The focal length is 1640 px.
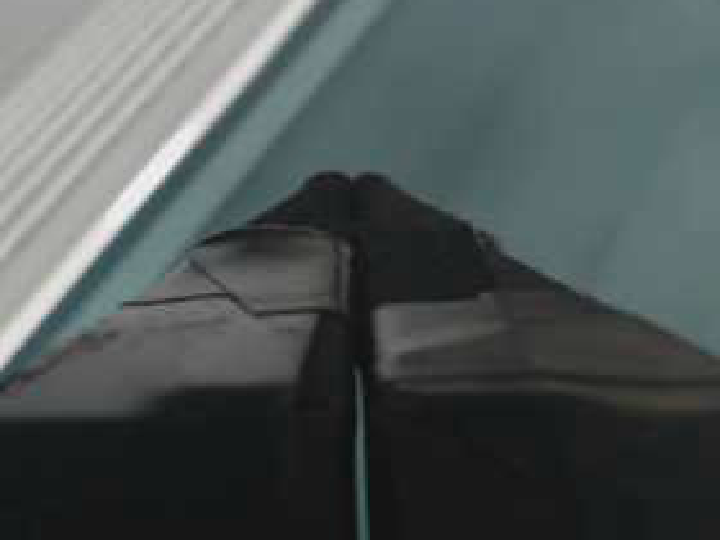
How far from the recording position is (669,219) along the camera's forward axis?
27.90 inches

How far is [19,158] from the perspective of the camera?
41.5cm

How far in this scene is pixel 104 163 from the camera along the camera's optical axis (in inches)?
14.73

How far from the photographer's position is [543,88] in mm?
666

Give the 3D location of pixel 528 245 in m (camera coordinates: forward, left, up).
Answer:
(0.637, -0.065, 0.009)

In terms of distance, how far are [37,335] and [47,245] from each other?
0.127 m

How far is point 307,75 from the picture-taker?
0.576 meters

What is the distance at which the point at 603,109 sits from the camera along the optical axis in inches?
27.23

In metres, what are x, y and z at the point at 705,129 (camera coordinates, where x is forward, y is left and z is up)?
(0.744, -0.158, 0.064)

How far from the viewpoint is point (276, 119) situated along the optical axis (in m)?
0.561

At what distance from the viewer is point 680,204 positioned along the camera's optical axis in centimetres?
71.6

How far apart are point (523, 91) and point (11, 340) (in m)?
0.372

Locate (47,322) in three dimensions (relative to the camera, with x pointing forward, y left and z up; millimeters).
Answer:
(475, 90, -15)

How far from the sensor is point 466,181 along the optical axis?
2.042 feet
